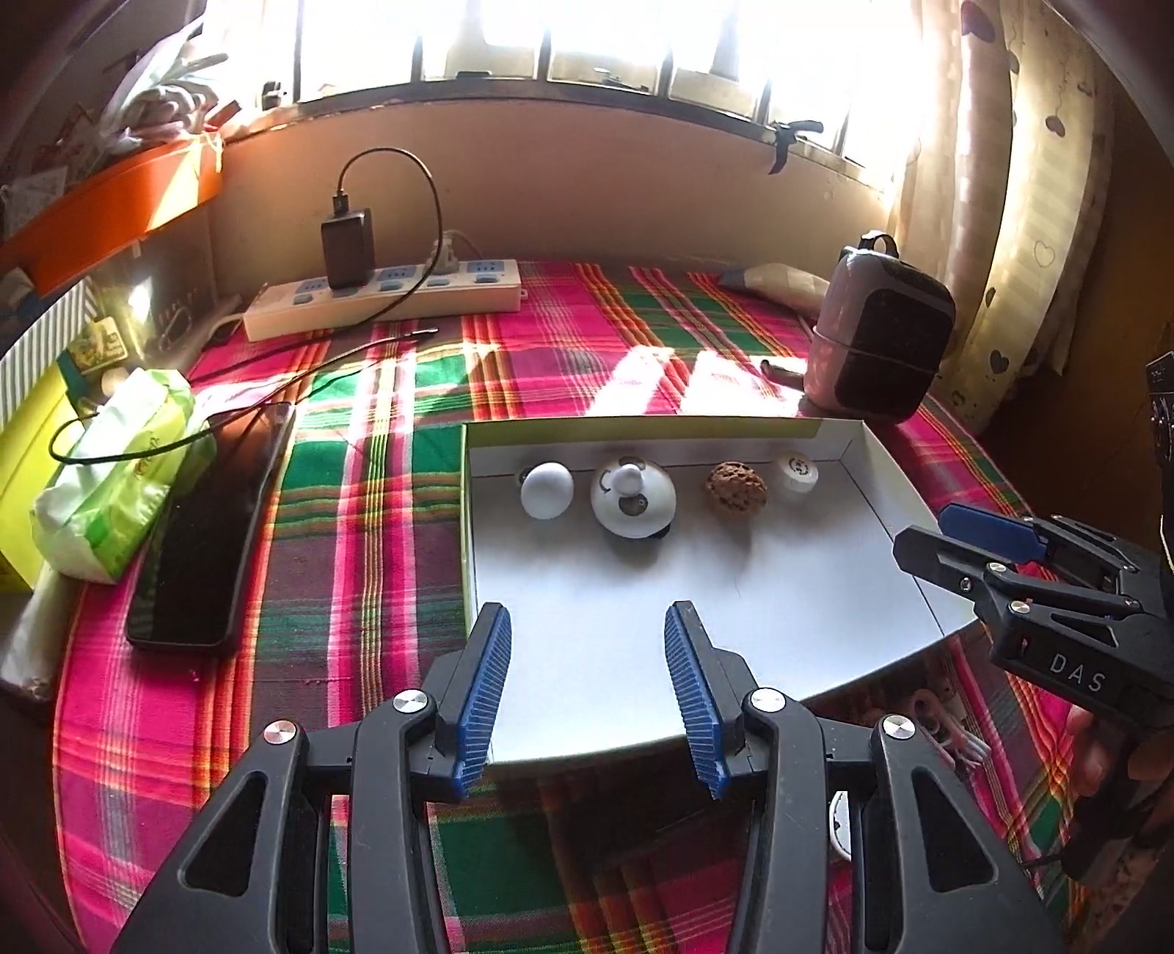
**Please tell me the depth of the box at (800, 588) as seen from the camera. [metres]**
About 0.199 metres

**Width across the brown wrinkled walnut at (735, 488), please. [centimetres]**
About 3.0 centimetres

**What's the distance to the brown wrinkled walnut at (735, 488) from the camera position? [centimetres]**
About 20.6 centimetres

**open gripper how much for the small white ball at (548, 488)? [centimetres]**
About 2.3 centimetres

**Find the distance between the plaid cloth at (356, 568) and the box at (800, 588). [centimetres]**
About 20.7 centimetres

